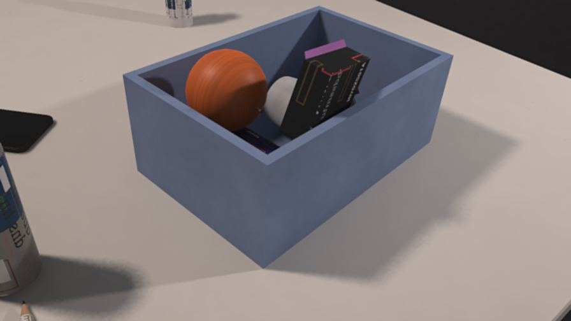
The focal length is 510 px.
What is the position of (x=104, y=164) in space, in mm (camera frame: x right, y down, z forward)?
(-205, 4, 576)

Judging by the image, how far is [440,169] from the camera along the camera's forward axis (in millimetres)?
601

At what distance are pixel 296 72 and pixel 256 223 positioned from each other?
309 millimetres

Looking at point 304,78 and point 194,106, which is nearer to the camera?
point 304,78

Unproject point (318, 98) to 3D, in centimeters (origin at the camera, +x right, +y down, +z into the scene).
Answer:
(2.9, -5.5, 44.6)

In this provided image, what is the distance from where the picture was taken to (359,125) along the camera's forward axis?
47.8 cm

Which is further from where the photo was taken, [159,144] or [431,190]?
[431,190]

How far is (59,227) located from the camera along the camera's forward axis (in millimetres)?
493

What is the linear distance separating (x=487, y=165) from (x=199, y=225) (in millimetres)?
352

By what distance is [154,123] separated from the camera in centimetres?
49.4

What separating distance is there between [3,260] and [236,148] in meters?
0.204

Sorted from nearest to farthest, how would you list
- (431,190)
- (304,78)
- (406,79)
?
(304,78) < (406,79) < (431,190)

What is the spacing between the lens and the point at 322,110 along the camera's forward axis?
0.463 meters

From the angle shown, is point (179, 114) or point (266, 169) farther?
point (179, 114)

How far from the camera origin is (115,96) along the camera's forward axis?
2.283 feet

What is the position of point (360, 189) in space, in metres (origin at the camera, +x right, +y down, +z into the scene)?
(0.081, 0.031, 0.549)

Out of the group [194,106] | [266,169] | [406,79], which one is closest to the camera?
[266,169]

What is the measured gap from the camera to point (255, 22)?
932 millimetres

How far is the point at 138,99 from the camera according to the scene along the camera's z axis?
49.6 centimetres

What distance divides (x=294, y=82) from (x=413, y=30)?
441 millimetres

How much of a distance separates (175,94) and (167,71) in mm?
31

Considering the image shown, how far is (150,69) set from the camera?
0.509 meters

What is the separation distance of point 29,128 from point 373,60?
429 mm
